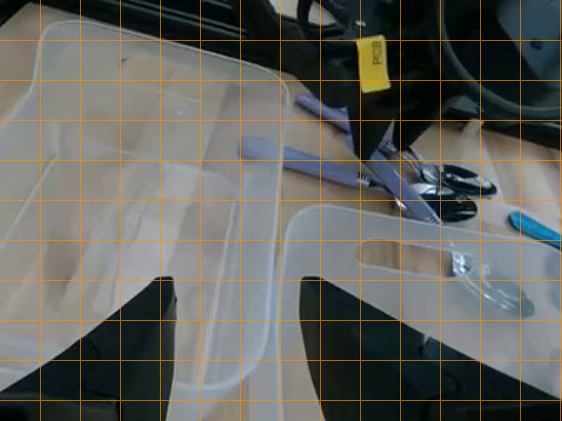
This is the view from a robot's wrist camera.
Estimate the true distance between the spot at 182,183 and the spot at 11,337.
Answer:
around 15 centimetres
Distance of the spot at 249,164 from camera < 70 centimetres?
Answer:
yes
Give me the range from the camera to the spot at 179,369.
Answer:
around 23 centimetres
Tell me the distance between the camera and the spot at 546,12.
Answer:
around 27 centimetres
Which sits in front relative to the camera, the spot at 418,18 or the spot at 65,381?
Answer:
the spot at 65,381
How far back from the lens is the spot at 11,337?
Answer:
around 21 centimetres
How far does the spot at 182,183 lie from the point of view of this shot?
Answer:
around 32 centimetres
